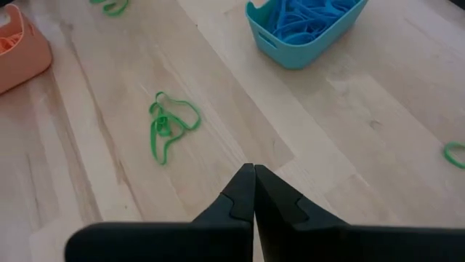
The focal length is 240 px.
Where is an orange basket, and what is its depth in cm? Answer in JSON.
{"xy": [26, 58], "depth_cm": 34.6}
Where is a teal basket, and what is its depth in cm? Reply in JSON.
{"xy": [293, 55], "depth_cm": 27.8}
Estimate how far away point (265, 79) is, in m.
0.316
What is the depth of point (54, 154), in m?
0.324
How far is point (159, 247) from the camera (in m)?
0.035
